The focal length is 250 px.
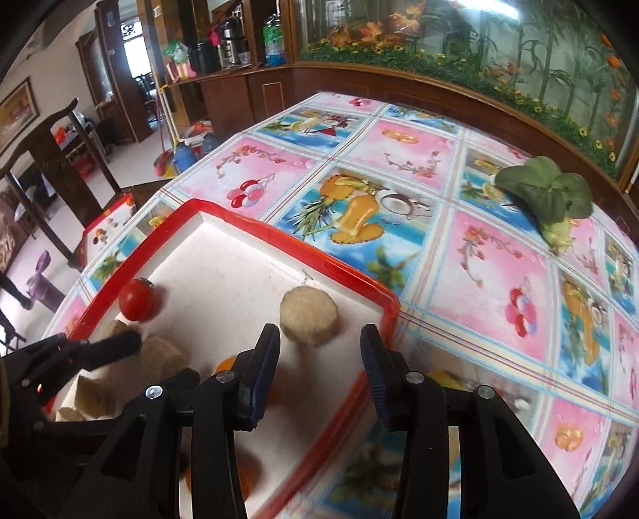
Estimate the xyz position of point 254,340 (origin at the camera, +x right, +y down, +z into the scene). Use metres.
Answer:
(-0.041, 0.048, 0.151)

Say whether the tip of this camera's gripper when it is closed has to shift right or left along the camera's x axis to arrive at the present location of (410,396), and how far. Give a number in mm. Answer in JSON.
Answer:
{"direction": "right", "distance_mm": 30}

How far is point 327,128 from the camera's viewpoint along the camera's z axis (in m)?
0.319

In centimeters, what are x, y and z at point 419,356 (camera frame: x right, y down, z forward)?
(6.6, 5.8, 14.1)

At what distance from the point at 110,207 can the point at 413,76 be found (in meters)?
1.297

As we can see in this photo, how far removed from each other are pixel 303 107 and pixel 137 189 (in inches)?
30.24

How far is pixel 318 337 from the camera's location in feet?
0.424

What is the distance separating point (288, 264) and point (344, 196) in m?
0.096

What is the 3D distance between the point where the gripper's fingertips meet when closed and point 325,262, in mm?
46

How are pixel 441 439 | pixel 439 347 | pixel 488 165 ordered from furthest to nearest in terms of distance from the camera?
pixel 488 165, pixel 439 347, pixel 441 439

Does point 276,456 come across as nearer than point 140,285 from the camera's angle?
Yes

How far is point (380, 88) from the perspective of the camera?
0.844 meters

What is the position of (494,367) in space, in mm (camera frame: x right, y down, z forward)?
(124, 71, 128)

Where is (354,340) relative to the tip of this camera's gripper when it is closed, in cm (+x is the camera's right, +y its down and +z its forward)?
(2.2, 1.0, 1.9)

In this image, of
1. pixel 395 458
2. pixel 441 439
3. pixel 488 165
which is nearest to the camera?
pixel 441 439

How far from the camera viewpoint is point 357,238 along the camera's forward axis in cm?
19.9

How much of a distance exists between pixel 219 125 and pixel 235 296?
5.054ft

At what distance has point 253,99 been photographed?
104.3cm

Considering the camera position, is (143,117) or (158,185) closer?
(158,185)

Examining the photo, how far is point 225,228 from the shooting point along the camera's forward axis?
0.200 m

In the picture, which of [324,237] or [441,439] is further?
[324,237]

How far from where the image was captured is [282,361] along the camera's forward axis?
0.142 meters

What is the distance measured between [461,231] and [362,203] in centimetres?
9.9

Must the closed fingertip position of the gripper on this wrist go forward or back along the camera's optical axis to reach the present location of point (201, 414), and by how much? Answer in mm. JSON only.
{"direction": "back", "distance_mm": 73}

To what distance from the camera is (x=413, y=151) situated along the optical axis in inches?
11.04

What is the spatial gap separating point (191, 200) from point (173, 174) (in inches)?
63.26

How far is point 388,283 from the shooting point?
174 millimetres
